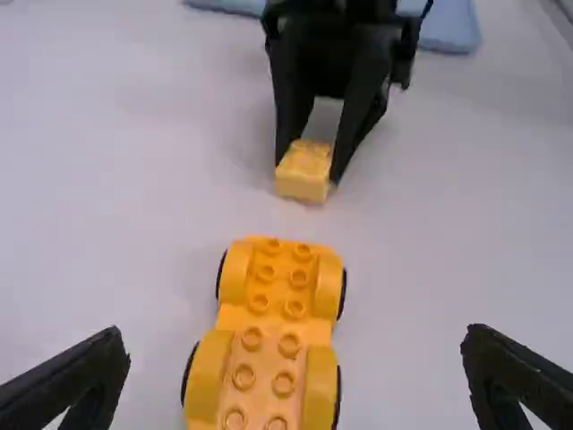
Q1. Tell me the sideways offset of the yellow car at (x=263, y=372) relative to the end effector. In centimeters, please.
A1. It comes to 1.3 cm left.

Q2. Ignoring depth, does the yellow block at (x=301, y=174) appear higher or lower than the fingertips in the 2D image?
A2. In the 2D image, the yellow block at (x=301, y=174) appears higher than the fingertips.

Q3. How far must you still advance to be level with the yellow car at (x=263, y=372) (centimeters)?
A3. Estimated 2.7 cm.

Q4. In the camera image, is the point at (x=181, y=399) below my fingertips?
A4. Yes.

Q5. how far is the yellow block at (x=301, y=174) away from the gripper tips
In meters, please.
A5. The gap is 0.136 m.

